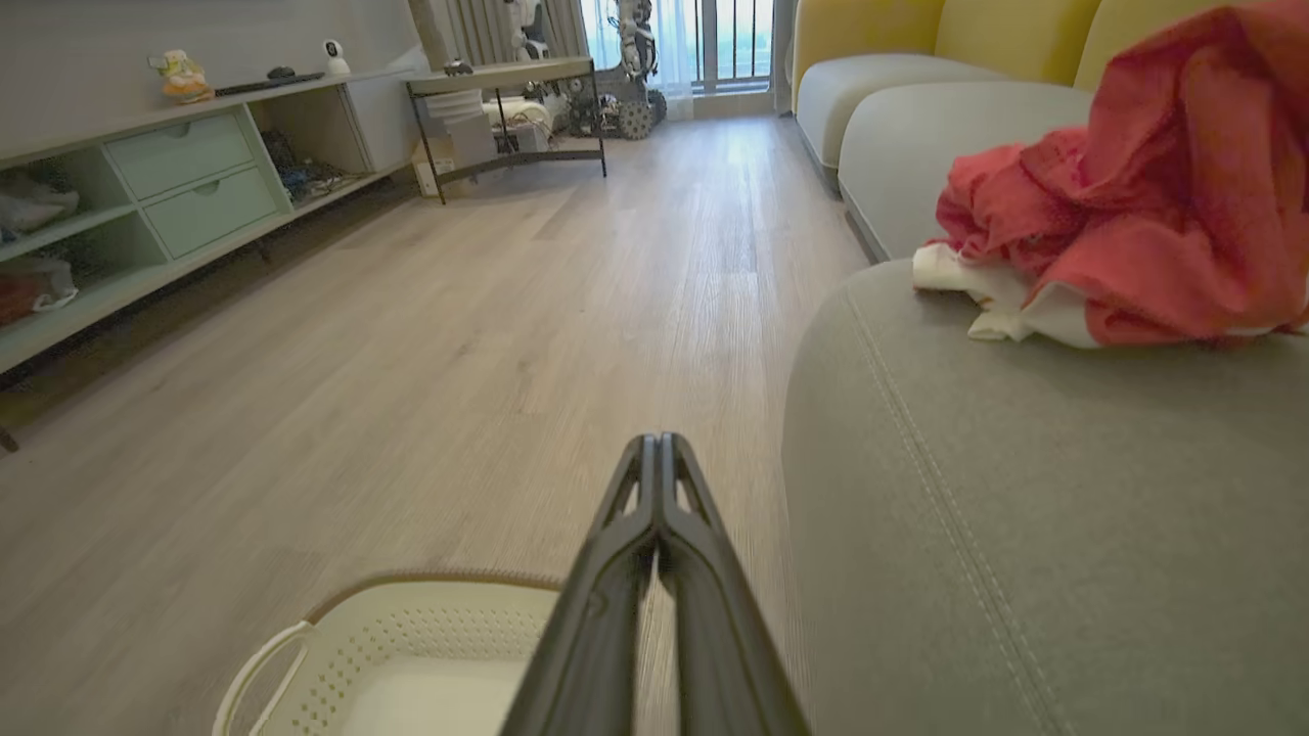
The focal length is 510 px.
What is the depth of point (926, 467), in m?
0.28
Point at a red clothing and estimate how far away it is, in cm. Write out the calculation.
Location: (1142, 211)
Opposite edges: (1123, 53), (1123, 342)
Size in pixels = 342 − 53 = 289 px
True size ≈ 14.5 cm
Distance = focal length × true size ÷ size in pixels = 510 × 14.5 ÷ 289 = 25.6 cm
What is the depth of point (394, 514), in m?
0.75
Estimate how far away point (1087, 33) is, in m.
1.32
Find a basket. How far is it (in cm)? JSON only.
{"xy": [415, 645], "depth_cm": 47.9}
